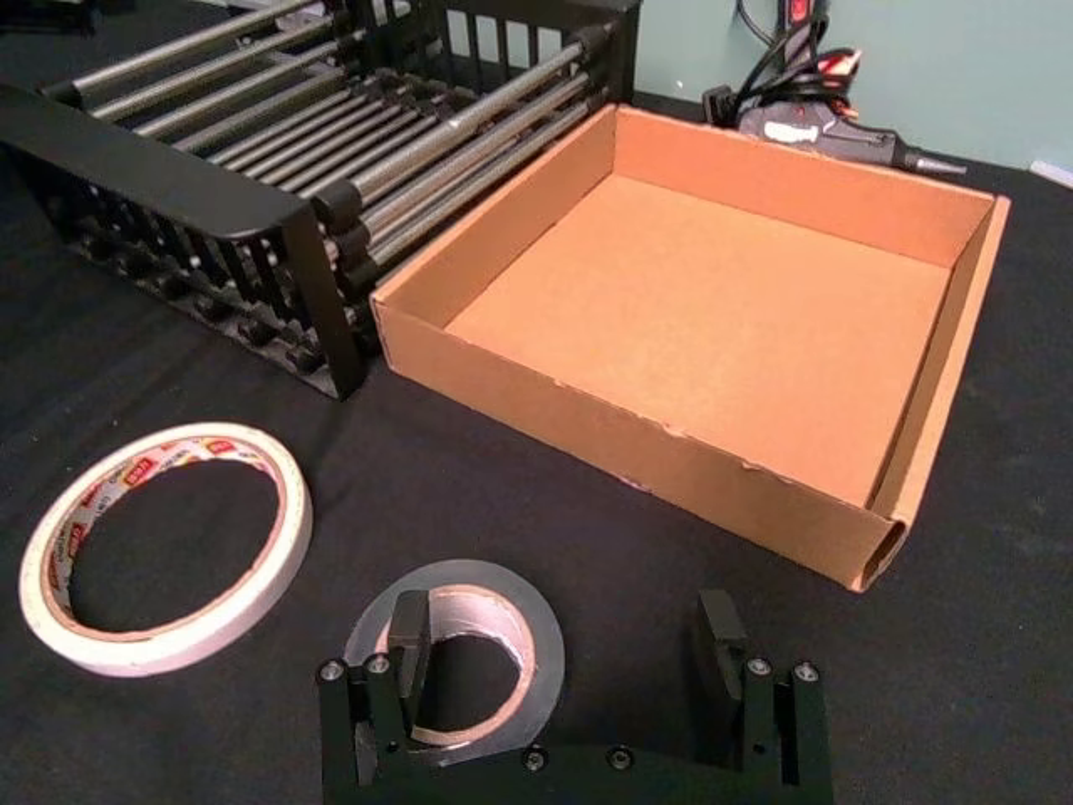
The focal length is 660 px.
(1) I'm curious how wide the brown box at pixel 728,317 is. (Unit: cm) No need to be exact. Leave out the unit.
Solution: 20
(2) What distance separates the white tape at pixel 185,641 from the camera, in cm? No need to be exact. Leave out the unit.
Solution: 20
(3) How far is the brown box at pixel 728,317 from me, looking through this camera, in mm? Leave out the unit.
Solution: 302
